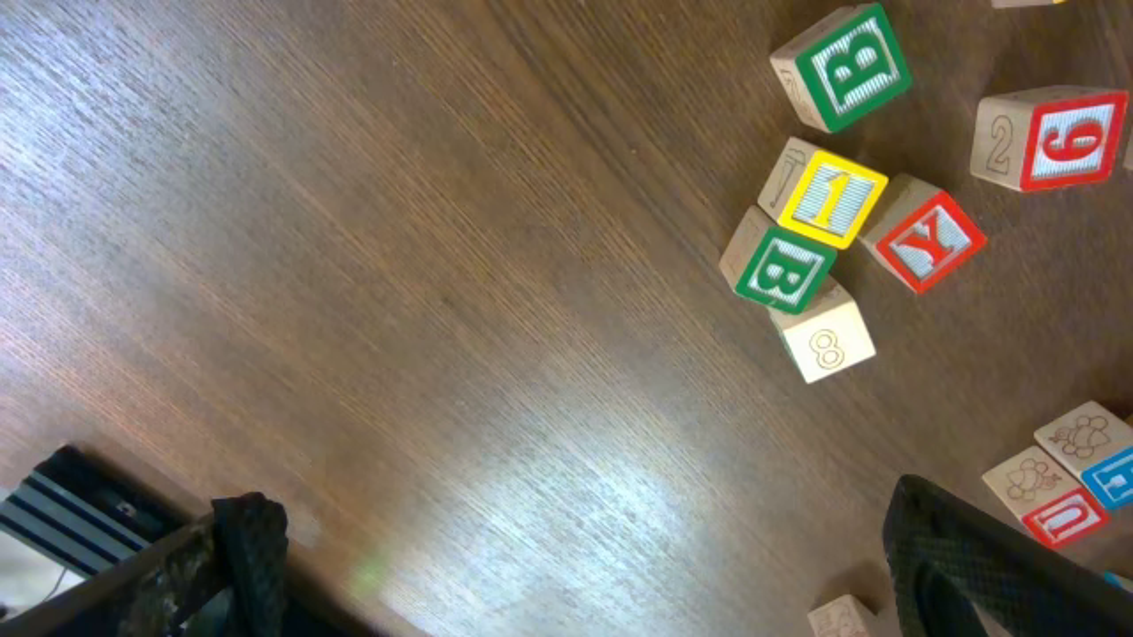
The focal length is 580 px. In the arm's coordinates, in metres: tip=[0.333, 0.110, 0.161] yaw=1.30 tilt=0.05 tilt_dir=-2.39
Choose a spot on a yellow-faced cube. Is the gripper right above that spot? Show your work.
Yellow-faced cube: pixel (820, 193)
Going straight down, the gripper lands at: (583, 233)
Offset right in the picture ≈ 0.086 m
Offset up in the picture ≈ 0.026 m
Picture right, in the arm's axes = (cos(yaw), sin(yaw)) = (cos(1.30), sin(1.30)) = (0.267, 0.964)
Picture up, in the arm's axes = (-sin(yaw), cos(yaw)) = (-0.964, 0.267)
Move = offset right · picture right + offset up · picture up = 0.086 · (0.267, 0.964) + 0.026 · (-0.964, 0.267) = (-0.002, 0.090) m
Goal = tip + move = (0.333, 0.110) + (-0.002, 0.090) = (0.331, 0.200) m
Distance to move = √((-0.002)² + 0.090²) = 0.090 m
Lined up (within 0.02 m)? 0.090 ≥ 0.02, so no
